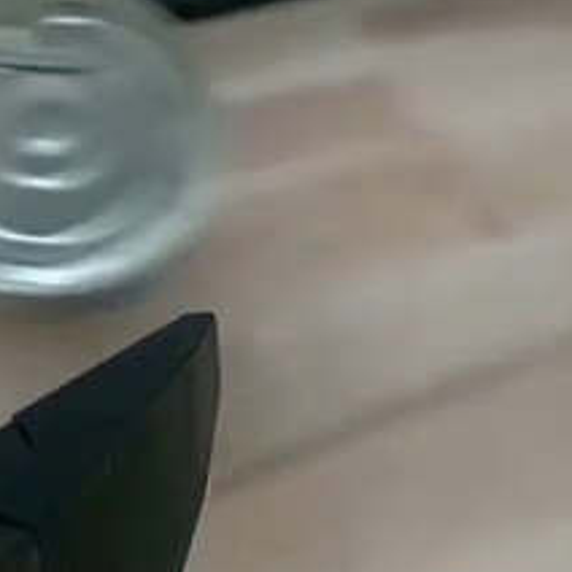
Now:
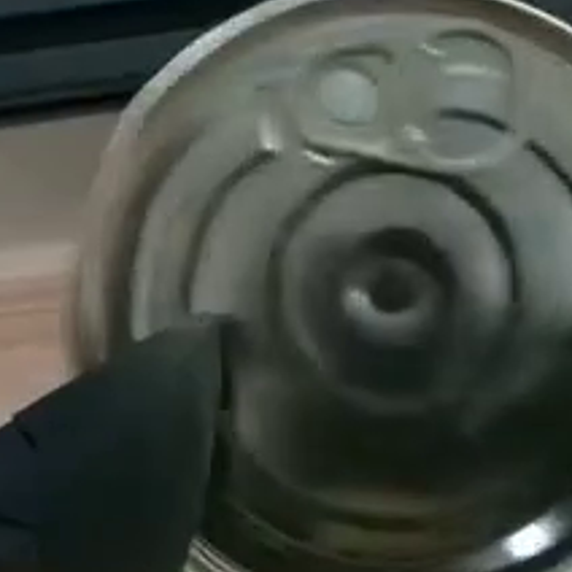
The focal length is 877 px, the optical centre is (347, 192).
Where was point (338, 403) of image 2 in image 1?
[10, 183]
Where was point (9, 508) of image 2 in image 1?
on the gripper
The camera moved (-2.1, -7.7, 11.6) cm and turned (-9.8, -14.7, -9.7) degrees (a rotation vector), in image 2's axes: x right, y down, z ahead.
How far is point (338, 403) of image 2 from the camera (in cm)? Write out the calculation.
Same point in image 1: (10, 183)
Lens distortion: small
Corrected for the turn = (10, 183) rotated by (9.8, 14.7, 9.7) degrees = (264, 0)
Parallax in y = 0 - 403 = -403 px
Pixels from centre = 0 - 192 = -192 px
Depth = (focal length * move down - pixels from centre * move ahead) / parallax = (877 * (-7.7) - (-192) * 11.6) / (-403) = (-6752.9 - (-2227.2)) / (-403) = -4525.7 / (-403) = 11.2 cm
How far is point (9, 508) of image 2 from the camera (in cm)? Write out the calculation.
Same point in image 1: it moves with the camera, so can't triangulate
Estimated depth: about 6.0 cm
